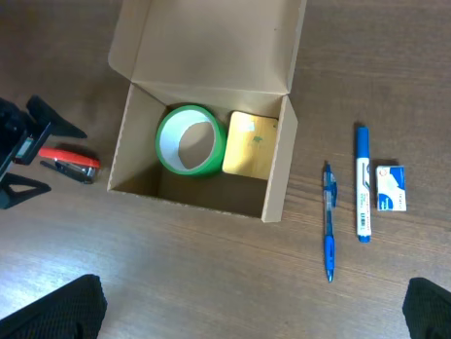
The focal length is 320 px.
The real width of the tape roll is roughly 3.7 in.
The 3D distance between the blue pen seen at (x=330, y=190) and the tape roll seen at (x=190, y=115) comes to 8.2 in.
